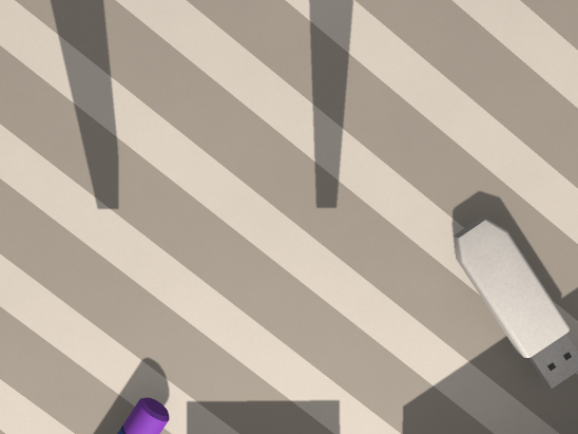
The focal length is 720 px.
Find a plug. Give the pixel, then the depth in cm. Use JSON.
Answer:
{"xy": [518, 300], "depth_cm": 20.2}

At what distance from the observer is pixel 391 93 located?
0.199 m

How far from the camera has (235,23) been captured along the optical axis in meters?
0.193

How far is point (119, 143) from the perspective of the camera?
19.4 cm

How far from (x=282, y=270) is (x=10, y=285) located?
0.076m

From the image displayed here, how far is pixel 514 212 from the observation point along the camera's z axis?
8.12 inches

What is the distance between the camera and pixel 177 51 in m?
0.192

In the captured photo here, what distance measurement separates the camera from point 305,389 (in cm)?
20.8

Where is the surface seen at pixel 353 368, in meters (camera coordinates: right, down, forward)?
(0.019, 0.043, 0.208)

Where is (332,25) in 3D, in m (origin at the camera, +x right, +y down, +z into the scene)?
(0.012, -0.052, 0.195)

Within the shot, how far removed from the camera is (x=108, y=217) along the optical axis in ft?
0.645

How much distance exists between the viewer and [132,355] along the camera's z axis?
0.202m
